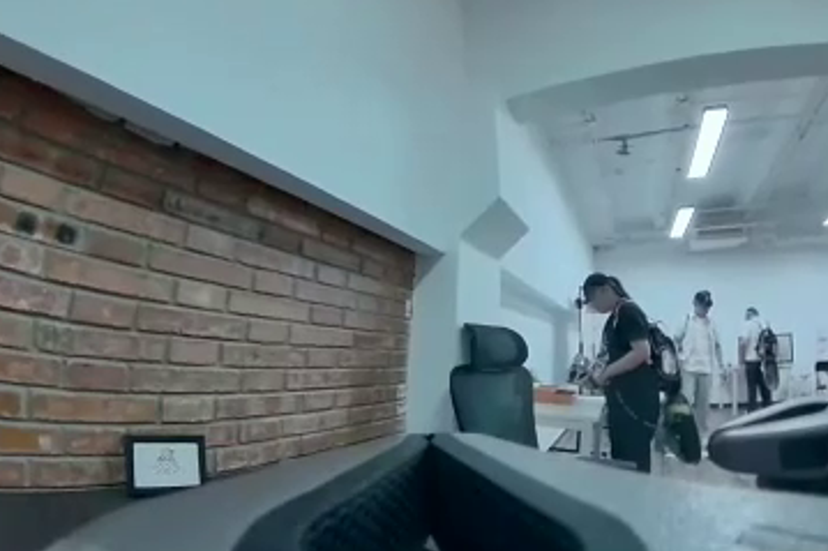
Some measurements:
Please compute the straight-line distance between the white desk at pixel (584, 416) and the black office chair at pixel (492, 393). 84.3 cm
